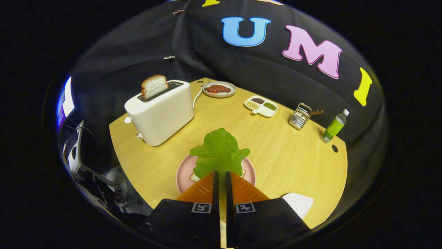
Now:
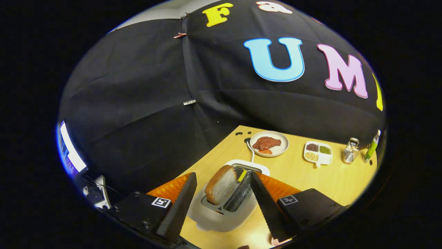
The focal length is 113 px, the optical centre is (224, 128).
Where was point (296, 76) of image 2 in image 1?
[255, 44]
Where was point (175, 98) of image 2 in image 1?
[158, 53]
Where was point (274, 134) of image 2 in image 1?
[227, 84]
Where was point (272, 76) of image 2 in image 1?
[235, 42]
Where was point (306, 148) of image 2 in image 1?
[251, 99]
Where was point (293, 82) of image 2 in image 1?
[253, 48]
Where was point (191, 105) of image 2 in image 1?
[169, 59]
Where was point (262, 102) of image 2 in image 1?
[225, 60]
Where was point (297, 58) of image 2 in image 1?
[260, 32]
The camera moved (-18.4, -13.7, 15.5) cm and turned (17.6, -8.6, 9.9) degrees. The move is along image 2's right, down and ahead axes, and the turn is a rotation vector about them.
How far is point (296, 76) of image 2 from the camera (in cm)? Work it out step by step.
Match in image 1: (255, 44)
Lens distortion: too large to triangulate
Estimated depth ≈ 42.3 cm
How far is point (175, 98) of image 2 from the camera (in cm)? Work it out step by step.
Match in image 1: (158, 53)
Lens distortion: too large to triangulate
Estimated depth ≈ 70.6 cm
